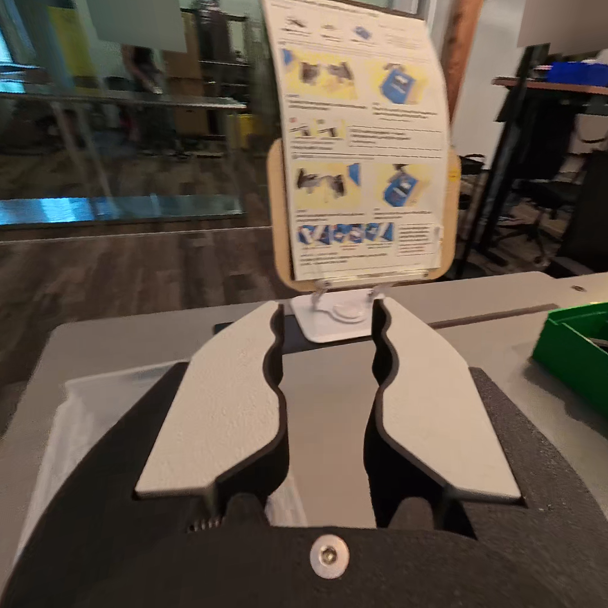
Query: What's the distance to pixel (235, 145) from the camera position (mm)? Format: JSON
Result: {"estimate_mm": 5261}
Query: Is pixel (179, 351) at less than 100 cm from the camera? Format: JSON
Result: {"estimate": true}
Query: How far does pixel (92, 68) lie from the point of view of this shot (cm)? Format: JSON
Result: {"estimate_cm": 534.4}
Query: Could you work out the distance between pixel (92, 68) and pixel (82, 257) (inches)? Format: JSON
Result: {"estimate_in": 177.4}
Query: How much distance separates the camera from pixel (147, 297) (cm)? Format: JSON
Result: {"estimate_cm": 202.6}
